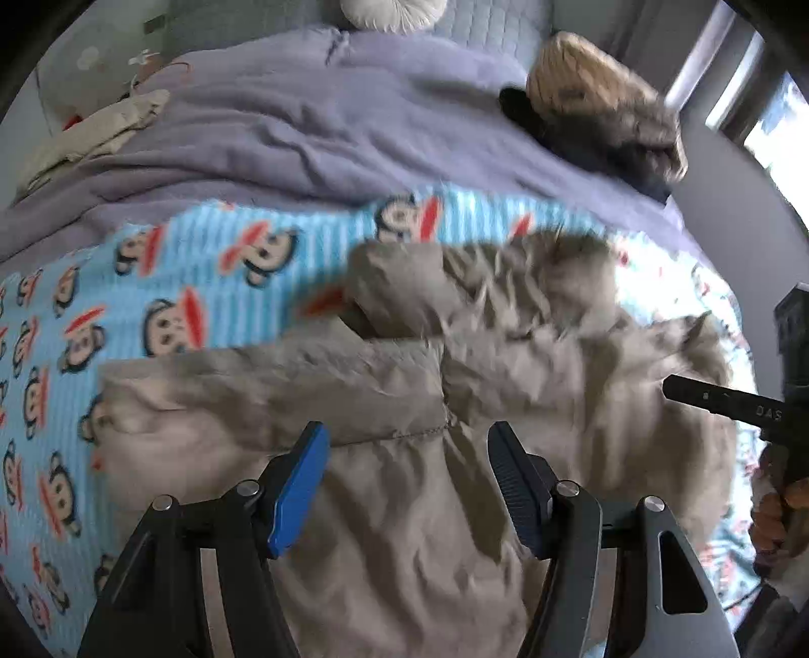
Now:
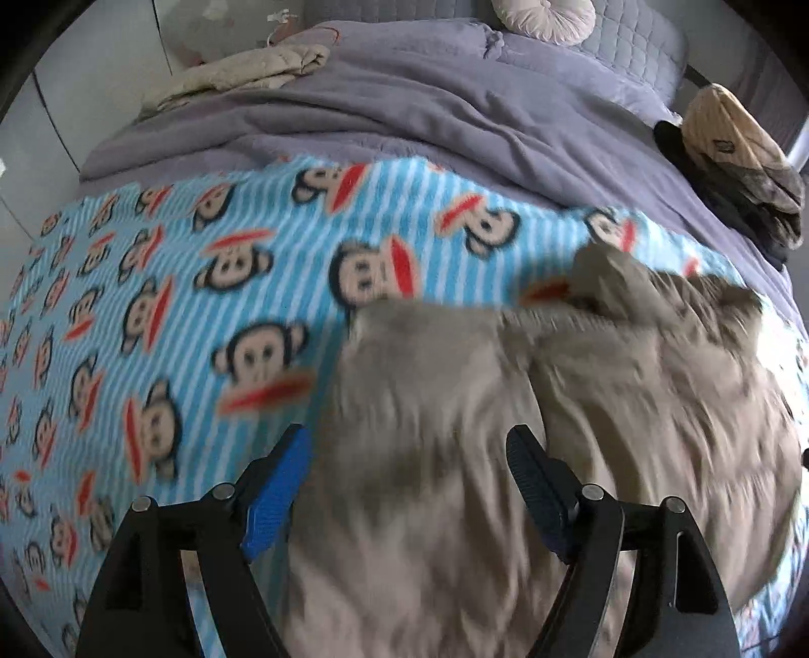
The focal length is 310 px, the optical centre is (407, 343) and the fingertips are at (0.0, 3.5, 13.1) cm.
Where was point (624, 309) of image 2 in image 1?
[385, 306]
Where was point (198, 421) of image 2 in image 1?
[82, 483]
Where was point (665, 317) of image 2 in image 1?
[437, 303]
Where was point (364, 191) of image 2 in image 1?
[165, 250]
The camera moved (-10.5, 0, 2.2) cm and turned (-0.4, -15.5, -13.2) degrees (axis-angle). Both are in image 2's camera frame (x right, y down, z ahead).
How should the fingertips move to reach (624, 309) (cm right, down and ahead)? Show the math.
In image 1: (385, 306)
Lens distortion: too large to triangulate
Depth by eye ≈ 17.4 cm
Right of the camera ≈ 14.9 cm
Down from the camera ≈ -2.4 cm
Offset = (right, down, depth) - fingertips = (14.9, -2.4, 17.4) - (0.0, 3.5, 13.1) = (14.9, -5.9, 4.3) cm
Between the fingers? no
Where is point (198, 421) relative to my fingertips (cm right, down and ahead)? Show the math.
In image 1: (82, 483)
Lens distortion: too large to triangulate
Depth by eye ≈ 18.1 cm
Right of the camera ≈ -15.0 cm
Down from the camera ≈ 5.6 cm
Offset = (right, down, depth) - fingertips = (-15.0, 5.6, 18.1) - (0.0, 3.5, 13.1) = (-15.0, 2.1, 5.0) cm
Between the fingers? no
